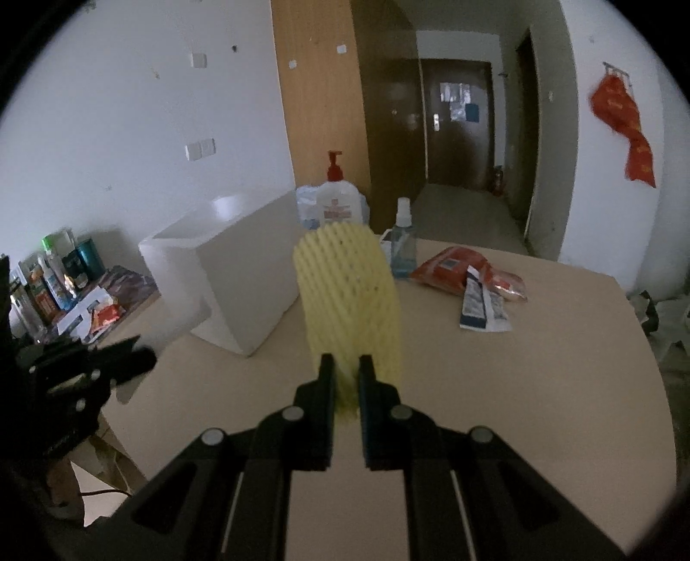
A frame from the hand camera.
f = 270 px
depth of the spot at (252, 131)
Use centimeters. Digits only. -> 132.0
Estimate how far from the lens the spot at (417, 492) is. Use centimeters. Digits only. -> 4.6
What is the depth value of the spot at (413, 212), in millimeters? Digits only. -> 2686
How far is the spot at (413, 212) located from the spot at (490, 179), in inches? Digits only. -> 66.4
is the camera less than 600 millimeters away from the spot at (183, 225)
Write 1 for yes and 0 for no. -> 1
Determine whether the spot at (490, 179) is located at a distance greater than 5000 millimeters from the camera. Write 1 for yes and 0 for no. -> 0
